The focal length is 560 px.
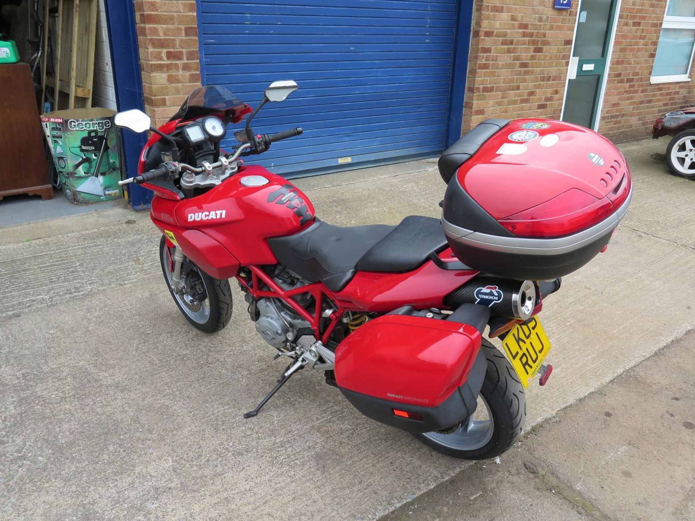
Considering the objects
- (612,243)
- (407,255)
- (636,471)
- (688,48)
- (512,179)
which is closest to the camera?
(512,179)

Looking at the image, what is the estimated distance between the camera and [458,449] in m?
2.33

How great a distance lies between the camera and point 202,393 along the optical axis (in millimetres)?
2756

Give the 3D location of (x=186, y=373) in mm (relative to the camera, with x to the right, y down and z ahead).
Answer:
(-833, 586, 2895)

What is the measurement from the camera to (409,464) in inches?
92.1

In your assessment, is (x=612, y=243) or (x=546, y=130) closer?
(x=546, y=130)

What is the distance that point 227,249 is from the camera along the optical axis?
2508 millimetres

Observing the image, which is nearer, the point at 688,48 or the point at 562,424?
the point at 562,424

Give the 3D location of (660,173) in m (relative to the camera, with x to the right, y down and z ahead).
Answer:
(3.78, -1.05, 6.77)

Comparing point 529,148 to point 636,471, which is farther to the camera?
point 636,471

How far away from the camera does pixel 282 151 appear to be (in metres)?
5.66

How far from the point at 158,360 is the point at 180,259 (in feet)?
1.82

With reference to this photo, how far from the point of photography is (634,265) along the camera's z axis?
13.9 ft

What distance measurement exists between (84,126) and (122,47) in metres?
0.74

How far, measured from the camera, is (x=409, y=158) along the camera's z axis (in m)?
6.74

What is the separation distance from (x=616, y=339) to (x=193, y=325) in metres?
2.48

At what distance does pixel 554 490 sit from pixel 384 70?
4864mm

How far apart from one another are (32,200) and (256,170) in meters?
3.55

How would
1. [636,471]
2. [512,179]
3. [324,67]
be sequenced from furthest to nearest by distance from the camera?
[324,67]
[636,471]
[512,179]

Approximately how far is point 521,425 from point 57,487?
5.93 feet

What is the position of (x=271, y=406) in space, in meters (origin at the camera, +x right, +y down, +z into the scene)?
(-0.36, 0.70, 2.67)

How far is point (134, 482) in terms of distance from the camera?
2.22 meters

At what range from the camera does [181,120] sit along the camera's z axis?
2.63 meters
